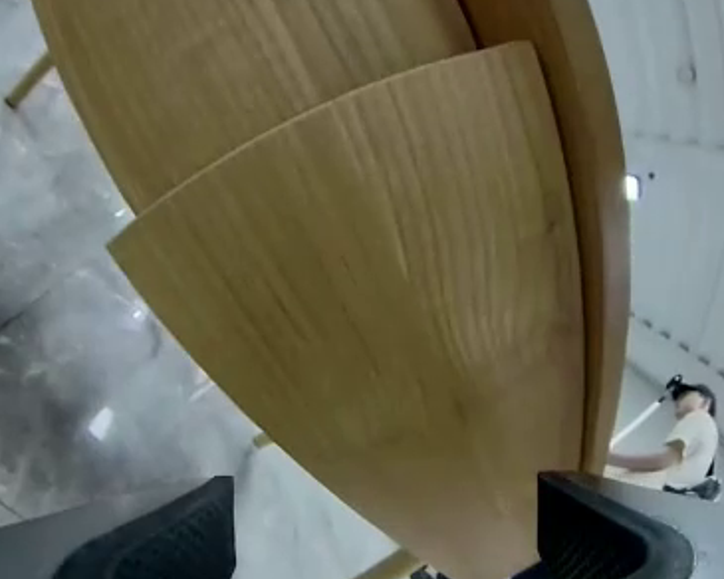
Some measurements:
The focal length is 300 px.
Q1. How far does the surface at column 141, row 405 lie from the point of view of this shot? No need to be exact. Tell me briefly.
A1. 367 mm from the camera.

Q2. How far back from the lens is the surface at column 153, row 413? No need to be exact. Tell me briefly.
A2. About 380 mm from the camera.

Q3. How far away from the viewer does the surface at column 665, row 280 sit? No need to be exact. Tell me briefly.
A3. Depth: 2020 mm.

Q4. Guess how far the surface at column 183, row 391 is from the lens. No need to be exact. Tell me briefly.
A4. Around 471 mm.

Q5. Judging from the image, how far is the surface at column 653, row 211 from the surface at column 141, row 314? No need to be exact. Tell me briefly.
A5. Around 3289 mm, point to point.

